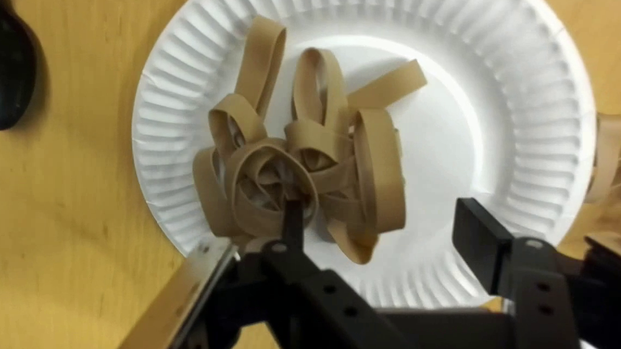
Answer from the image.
**is the camera less than 0.3 m away from the fluted white paper plate seen at x=547, y=142
True or false?**
true

**what depth is point x=119, y=16 at
Answer in m. No need to be exact. Tell me briefly.**
About 0.19 m from the camera.

**Give me the range from the camera to point x=543, y=179. Answer in m. No need to be exact. Tell me briefly.**
0.20 m.

**Q: distance between point x=97, y=41 and the fluted white paper plate seen at x=547, y=142? Answer in m. No need to be exact. Tell me briefly.**
Approximately 0.22 m.

**How far does point x=30, y=49 lie from the point of view of this shot? Answer in m. No need to be exact. Tell me briefly.**
Close to 0.19 m.

**the depth at point x=97, y=41? Answer in m. No need to be exact. Answer in a sentence.**
The depth is 0.20 m.

**Guess how far point x=565, y=24 is from the lens. Answer in m. No need to be exact. Answer in a sentence.**
Its depth is about 0.19 m.

